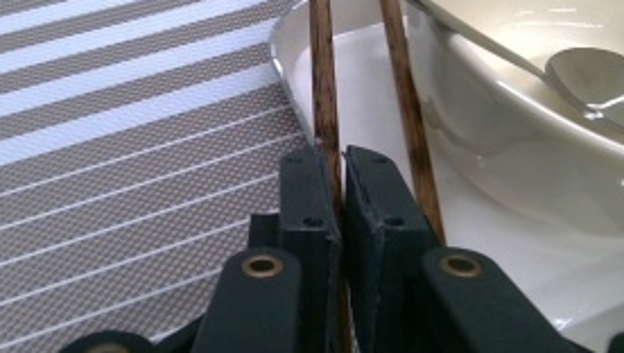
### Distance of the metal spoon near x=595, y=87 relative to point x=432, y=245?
My estimate is 12.3 cm.

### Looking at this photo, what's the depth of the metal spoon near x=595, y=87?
It's about 16.6 cm away.

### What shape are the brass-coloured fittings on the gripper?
Round, like small rings

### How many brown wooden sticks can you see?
Two

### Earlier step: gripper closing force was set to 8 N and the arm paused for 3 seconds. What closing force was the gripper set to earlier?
The gripper's closing force was set to 8 N.

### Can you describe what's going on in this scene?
A black gripper is closed around or right over a thin brown wooden stick, with another similar stick beside it. On the right, a cream bowl with a metal spoon in it sits on a white dish. The surface on the left has a grey woven pattern with white stripes.

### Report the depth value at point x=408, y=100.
Roughly 14.5 cm from the viewpoint.

